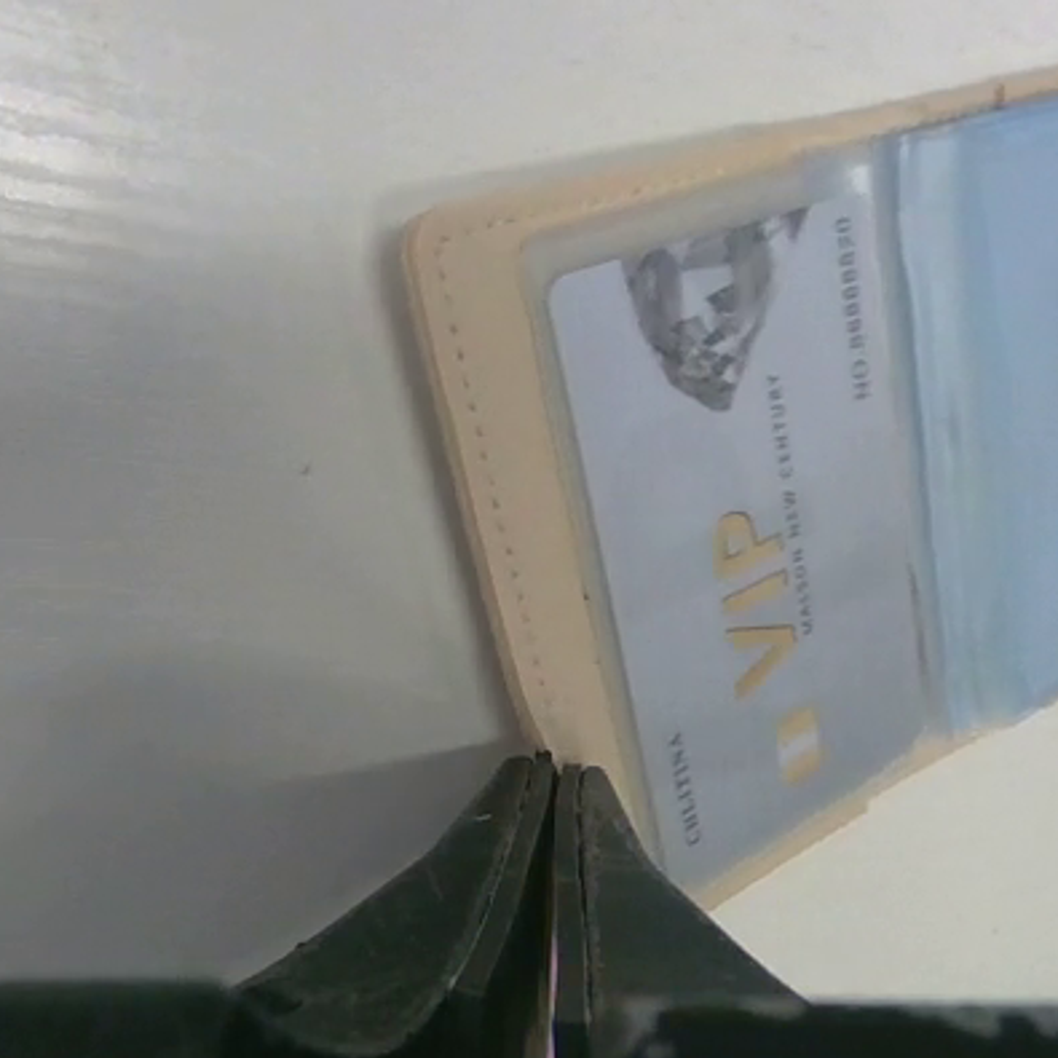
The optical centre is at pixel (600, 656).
### What is the 3D position of the pale credit card relative to the camera, given as x, y, z in cm with axes x right, y down, z forward?
(1.6, -4.3, 15.7)

